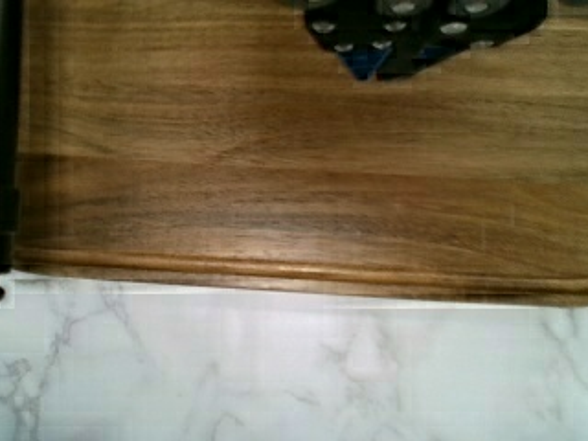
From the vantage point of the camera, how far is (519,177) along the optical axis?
303 mm

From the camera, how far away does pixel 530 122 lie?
304 millimetres

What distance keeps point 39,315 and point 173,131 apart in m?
0.127

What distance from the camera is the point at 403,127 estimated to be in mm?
303

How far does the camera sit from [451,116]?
0.303 m

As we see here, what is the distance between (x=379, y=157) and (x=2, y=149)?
0.594 feet

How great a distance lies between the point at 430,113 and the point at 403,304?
0.103 metres

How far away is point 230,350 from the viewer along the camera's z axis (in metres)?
0.311

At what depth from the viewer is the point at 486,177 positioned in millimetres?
302

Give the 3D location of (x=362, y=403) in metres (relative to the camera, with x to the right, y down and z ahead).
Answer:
(0.037, 0.099, 0.310)

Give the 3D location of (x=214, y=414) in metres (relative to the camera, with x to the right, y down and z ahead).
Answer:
(-0.044, 0.106, 0.310)

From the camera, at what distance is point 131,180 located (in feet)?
0.982

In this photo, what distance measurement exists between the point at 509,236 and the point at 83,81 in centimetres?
24.0

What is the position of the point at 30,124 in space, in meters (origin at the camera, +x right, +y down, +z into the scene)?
(-0.142, -0.052, 0.299)

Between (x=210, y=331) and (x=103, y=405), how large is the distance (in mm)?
71

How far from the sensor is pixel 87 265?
29.8 cm

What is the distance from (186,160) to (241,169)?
30mm

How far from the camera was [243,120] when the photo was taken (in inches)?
11.89
